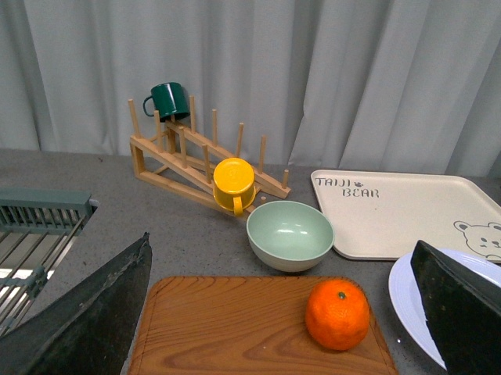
Operator: width of the orange in cm? Number only.
Robot: 7.2
Operator: Between the tray at (380,212) and the plate at (401,269), how far is it in cm? Number only.
Robot: 18.6
